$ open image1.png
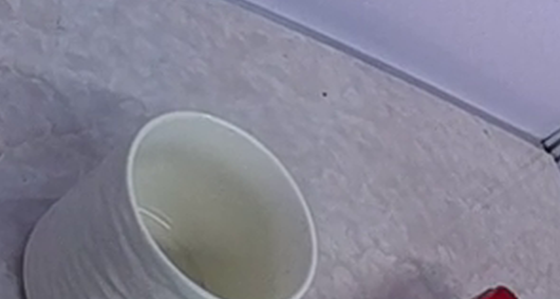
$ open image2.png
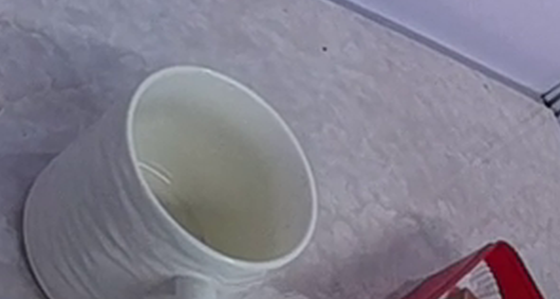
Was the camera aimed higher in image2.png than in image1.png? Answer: no
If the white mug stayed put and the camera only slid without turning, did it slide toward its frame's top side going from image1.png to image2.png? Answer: no
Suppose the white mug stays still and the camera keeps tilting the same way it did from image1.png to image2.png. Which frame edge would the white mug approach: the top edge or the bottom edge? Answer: the top edge
